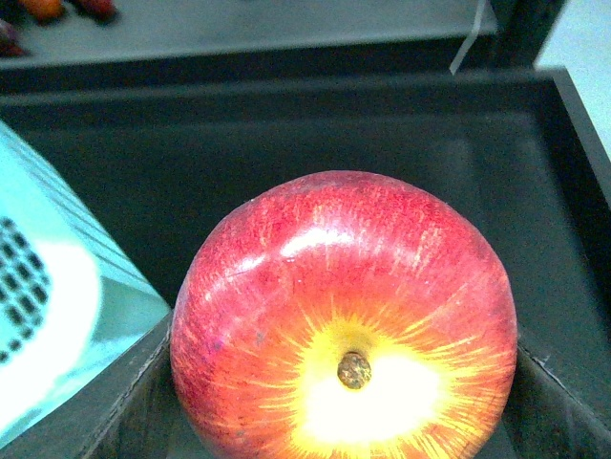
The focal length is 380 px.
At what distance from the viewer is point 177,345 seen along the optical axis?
0.074m

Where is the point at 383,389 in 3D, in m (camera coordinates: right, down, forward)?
(0.014, 0.028, 0.068)

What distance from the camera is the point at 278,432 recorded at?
0.222 feet

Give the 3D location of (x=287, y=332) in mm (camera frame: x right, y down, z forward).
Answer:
(-3, 17, 65)

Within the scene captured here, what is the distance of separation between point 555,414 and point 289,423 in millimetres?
50

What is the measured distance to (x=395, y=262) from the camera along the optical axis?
65 mm

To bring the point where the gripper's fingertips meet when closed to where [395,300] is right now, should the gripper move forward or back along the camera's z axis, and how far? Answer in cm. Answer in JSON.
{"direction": "back", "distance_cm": 3.6}

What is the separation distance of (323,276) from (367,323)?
11 mm

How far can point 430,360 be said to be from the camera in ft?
0.217

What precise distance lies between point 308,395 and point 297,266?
0.023m

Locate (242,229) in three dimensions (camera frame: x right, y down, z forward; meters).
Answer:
(-0.012, -0.001, 0.072)

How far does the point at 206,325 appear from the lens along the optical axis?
2.68 inches

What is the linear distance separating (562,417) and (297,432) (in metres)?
0.049

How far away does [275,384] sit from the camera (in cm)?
6.6

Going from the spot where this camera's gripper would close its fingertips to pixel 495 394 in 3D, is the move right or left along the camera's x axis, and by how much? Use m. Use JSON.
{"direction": "right", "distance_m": 0.027}

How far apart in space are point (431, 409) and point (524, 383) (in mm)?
25

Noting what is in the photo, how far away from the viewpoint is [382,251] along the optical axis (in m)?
0.065

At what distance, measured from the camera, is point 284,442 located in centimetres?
6.8

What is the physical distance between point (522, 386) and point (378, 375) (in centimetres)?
3.5

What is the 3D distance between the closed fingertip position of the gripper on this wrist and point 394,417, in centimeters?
3.5

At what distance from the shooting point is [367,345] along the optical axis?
6.7 centimetres

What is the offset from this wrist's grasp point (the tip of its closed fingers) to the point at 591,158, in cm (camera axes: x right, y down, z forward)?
(39.0, -12.8, 42.4)
